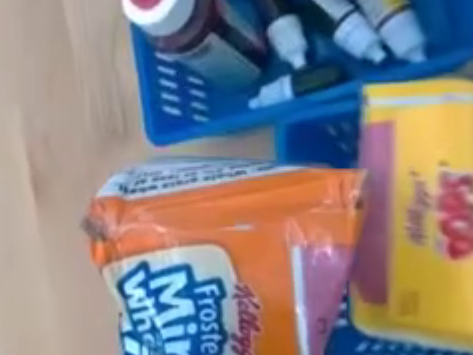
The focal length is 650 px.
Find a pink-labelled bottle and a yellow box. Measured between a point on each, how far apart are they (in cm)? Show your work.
Pink-labelled bottle: at (199, 33), depth: about 27.6 cm
Yellow box: at (431, 273), depth: about 17.8 cm
Gap across the image: about 11.5 cm
Depth gap = 27.6 - 17.8 = 9.8 cm
Total distance = sqrt(gap across the image^2 + depth gap^2) = sqrt(11.5^2 + 9.8^2) = 15.1 cm
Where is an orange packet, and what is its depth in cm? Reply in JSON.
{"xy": [221, 233], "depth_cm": 8.6}
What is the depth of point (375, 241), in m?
0.188
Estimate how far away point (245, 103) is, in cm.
34.1
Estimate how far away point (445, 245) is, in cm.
17.6
